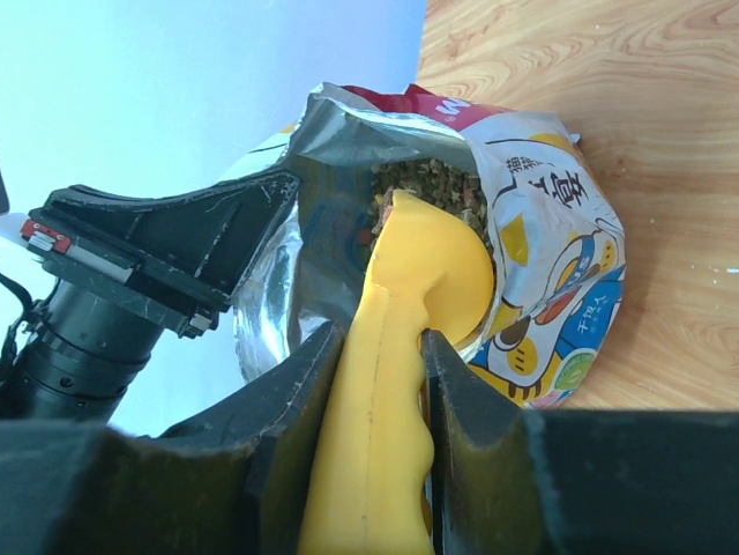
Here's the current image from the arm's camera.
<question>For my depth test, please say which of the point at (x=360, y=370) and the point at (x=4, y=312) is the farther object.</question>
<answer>the point at (x=4, y=312)</answer>
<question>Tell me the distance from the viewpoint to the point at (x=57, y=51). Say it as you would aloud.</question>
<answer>sixty-three centimetres</answer>
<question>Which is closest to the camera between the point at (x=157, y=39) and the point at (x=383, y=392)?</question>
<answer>the point at (x=383, y=392)</answer>
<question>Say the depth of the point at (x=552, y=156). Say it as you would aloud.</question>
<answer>thirty centimetres</answer>
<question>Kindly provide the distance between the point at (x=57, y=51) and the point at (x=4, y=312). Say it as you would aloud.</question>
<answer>thirty-three centimetres</answer>
